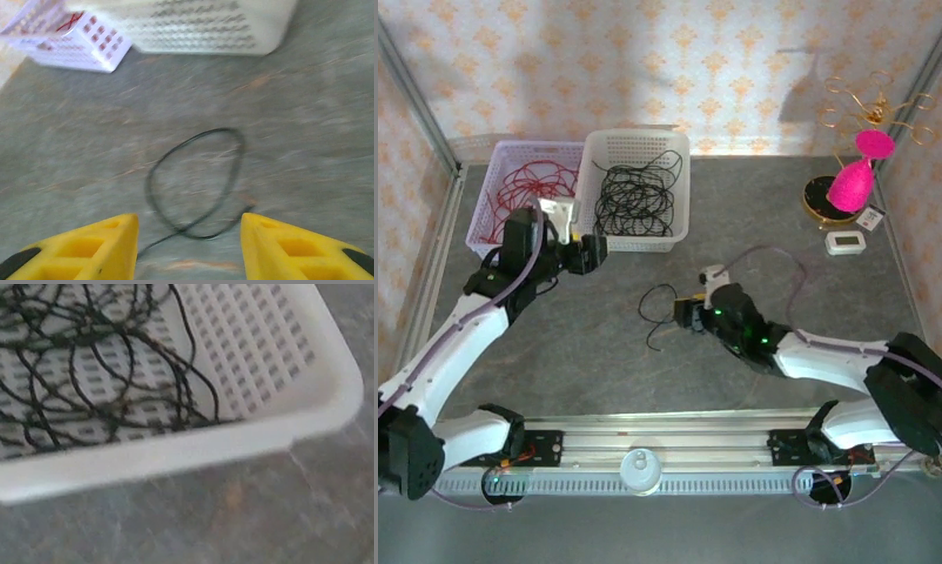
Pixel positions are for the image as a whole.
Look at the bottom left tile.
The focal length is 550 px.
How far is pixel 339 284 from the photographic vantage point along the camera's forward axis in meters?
0.516

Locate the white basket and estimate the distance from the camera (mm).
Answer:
[309,355], 323 mm

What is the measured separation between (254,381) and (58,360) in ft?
0.430

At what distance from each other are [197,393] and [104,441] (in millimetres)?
80

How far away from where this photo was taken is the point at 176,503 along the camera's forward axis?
35.0cm

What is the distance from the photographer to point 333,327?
0.318 meters

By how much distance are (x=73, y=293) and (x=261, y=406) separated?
0.531 feet

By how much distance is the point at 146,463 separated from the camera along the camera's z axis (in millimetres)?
237

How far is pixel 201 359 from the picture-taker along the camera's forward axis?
15.75 inches

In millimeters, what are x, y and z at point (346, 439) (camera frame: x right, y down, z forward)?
(121, 12, 422)

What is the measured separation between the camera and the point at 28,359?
356 millimetres

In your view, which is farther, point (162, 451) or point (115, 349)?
point (115, 349)

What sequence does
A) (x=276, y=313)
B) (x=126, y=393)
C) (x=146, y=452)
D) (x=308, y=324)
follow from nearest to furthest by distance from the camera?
(x=146, y=452)
(x=308, y=324)
(x=276, y=313)
(x=126, y=393)

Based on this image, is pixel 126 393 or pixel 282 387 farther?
pixel 126 393

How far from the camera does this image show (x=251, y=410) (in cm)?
36.1

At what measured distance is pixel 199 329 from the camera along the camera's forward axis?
15.91 inches

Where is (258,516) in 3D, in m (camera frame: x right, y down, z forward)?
(0.047, 0.061, 0.364)

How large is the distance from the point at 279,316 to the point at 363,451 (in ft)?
0.461
